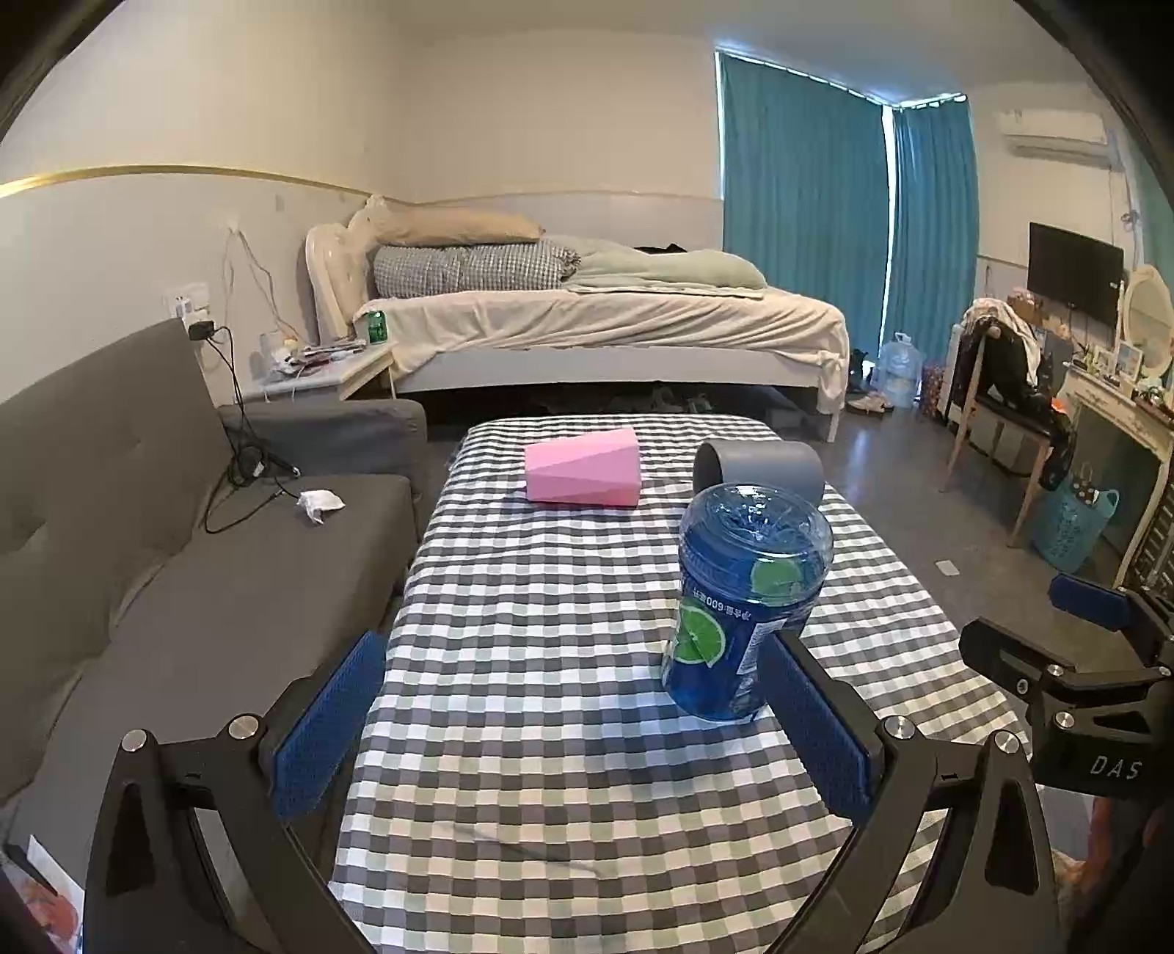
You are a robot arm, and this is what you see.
Would an on-camera flash light the blue cup seen at [745, 598] more strongly than the pink cup seen at [583, 477]? Yes.
From the camera's view, which side of the pink cup seen at [583, 477] faces away from the grey cup seen at [763, 462], right or left, so a sideways reach there won't hit the grey cup seen at [763, 462]? Left.
After a horizontal flip of the picture, would the grey cup seen at [763, 462] sit further to the right or left than the pink cup seen at [583, 477]? Left.
